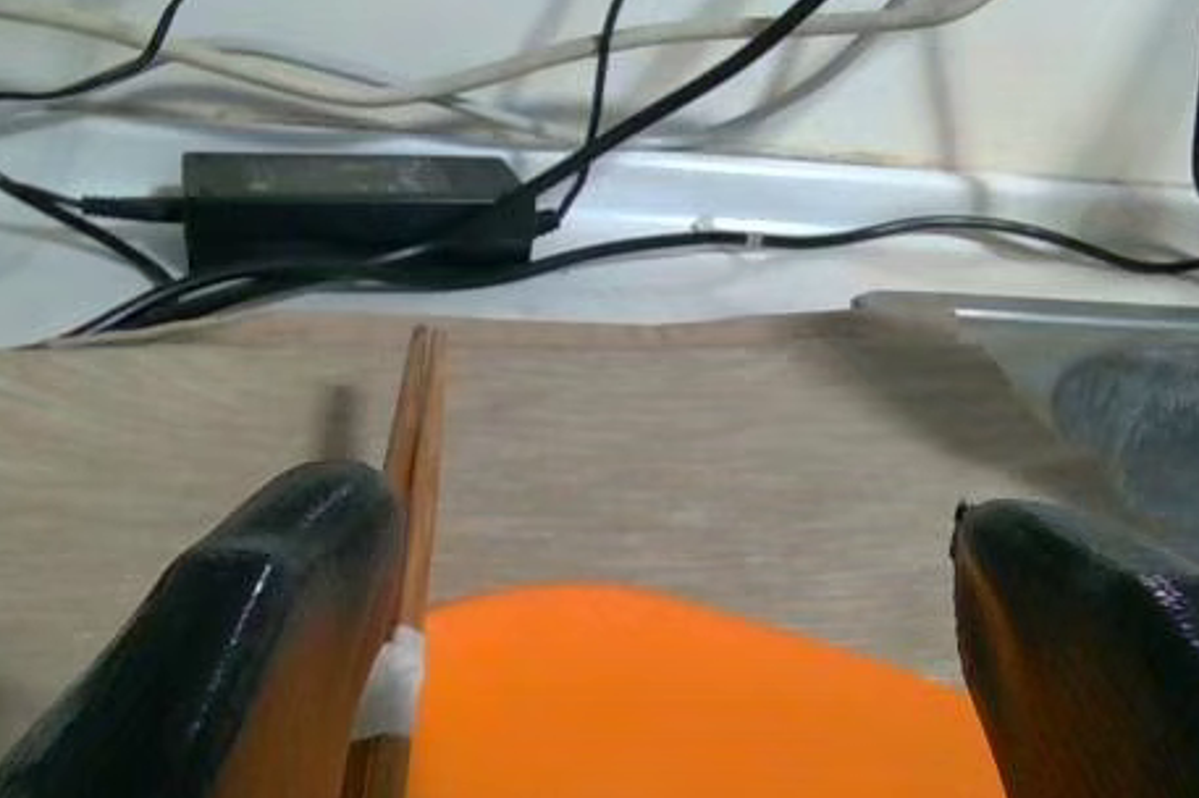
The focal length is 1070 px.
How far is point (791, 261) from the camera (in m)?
0.482
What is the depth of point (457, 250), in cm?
42.2
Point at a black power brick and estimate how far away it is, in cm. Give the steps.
Location: (329, 206)
Edge pixels: (93, 212), (541, 212)
Apparent size = 541 - 93 = 448 px
Actual size: about 17.2 cm
Depth = focal length * actual size / apparent size = 1070 * 17.2 / 448 = 41.1 cm
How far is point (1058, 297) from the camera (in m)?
0.492
